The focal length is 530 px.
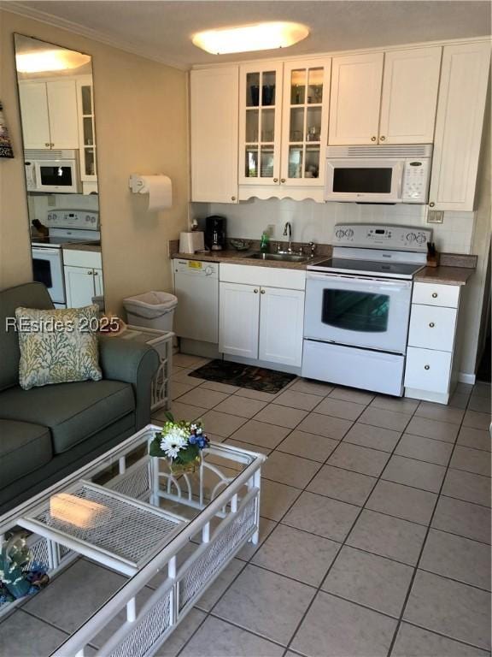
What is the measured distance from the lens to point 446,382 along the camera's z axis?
11.8 ft

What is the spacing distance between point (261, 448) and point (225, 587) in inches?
43.4

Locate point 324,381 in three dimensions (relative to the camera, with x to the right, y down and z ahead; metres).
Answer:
(0.59, 0.41, 4.06)

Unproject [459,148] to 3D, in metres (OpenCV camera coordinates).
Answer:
(1.41, -1.19, 3.53)

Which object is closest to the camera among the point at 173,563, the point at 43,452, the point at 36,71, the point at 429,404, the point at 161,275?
the point at 173,563

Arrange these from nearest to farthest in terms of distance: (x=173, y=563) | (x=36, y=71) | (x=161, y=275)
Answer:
1. (x=173, y=563)
2. (x=36, y=71)
3. (x=161, y=275)

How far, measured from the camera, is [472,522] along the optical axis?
96.6 inches

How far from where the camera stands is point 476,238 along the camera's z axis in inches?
152

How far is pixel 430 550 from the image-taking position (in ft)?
7.42

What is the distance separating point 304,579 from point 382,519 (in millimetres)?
563

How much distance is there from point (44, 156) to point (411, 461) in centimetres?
274

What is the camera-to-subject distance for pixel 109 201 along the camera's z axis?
12.1ft

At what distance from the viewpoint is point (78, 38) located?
10.7 ft

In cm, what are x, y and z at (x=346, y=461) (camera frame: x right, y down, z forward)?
(56, 74, 296)

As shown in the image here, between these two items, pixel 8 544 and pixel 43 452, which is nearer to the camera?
pixel 8 544

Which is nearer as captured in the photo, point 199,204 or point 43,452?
point 43,452

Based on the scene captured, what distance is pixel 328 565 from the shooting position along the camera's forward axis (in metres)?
2.16

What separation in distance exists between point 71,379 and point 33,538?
0.96 m

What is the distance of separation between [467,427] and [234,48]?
2.83 meters

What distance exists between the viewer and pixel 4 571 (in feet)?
5.51

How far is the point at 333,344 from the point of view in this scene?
12.8 feet

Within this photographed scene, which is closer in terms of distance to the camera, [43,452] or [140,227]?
[43,452]

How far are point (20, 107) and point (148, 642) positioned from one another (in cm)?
271
